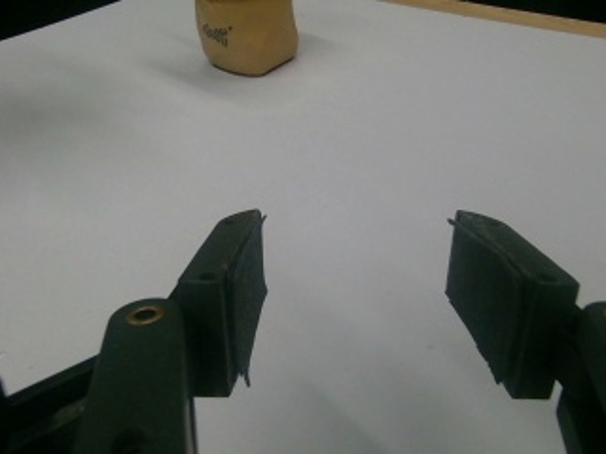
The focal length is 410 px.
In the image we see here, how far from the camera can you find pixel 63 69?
38.8 centimetres

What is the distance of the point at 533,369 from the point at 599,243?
0.142 meters

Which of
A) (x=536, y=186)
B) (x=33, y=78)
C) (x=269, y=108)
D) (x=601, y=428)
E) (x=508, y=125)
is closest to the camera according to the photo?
(x=601, y=428)

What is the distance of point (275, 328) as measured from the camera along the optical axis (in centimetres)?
16.9

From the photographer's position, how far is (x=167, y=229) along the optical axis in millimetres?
219

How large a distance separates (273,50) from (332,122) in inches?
3.77

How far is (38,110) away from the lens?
1.094ft

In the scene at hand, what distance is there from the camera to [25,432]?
62 millimetres

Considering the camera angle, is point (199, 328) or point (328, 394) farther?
point (328, 394)

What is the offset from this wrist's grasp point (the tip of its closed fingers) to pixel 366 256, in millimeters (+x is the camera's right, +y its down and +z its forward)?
(16, 7, 78)

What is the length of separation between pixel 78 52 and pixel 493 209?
41.7cm

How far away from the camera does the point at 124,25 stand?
45.8 cm

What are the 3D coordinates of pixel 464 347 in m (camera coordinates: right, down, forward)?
(0.062, 0.046, 0.153)

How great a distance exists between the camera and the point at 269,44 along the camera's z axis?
0.322m

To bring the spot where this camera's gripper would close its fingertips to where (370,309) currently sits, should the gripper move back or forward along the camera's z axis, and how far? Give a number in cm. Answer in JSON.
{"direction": "forward", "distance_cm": 5.8}

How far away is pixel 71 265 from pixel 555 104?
0.302 m

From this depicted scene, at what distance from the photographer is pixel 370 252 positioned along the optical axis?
0.192 m

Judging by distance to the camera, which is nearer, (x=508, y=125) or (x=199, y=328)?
(x=199, y=328)

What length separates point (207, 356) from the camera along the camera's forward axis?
0.243 feet

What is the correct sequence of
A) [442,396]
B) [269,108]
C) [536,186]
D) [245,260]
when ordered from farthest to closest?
1. [269,108]
2. [536,186]
3. [442,396]
4. [245,260]

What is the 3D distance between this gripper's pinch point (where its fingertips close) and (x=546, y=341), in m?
0.053

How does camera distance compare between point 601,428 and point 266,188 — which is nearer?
point 601,428

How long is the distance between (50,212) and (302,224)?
147mm

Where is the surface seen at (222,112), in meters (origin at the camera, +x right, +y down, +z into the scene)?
(-0.058, -0.083, 0.301)

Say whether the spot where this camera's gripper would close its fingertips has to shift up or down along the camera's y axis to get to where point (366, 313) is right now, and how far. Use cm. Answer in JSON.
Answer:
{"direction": "down", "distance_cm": 2.9}

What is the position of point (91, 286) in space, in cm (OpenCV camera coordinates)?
(-9.9, 2.8, 19.7)

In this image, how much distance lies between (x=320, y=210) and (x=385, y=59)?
186 mm
